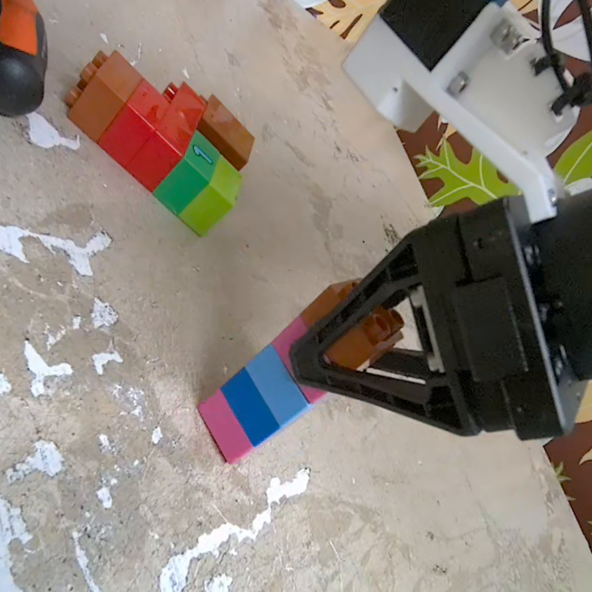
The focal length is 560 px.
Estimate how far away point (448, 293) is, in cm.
17.7
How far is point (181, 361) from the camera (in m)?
0.286
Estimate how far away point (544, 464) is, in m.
0.612
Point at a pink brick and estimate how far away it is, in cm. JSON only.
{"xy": [219, 418], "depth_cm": 27.2}
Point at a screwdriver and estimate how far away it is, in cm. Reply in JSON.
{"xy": [7, 25], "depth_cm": 25.2}
